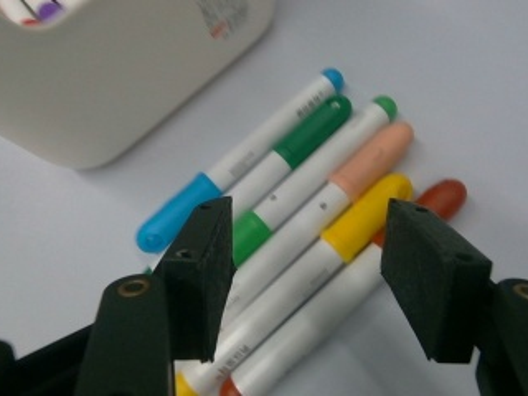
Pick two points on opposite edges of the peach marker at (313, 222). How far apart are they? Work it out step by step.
Physical size ≈ 1.3 cm
Opposite edges: (300, 209), (321, 231)
Size in pixels = √((321 − 300)² + (231 − 209)²) = 30 px
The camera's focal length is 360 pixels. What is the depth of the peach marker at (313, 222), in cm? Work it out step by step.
Depth = focal length × physical size ÷ size in pixels = 360 × 1.3 ÷ 30 = 15.6 cm
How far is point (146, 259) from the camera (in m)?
0.18
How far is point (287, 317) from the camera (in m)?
0.16
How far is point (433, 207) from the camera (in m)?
0.15
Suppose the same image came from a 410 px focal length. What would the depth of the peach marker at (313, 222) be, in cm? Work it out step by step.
Depth = focal length × physical size ÷ size in pixels = 410 × 1.3 ÷ 30 = 17.8 cm
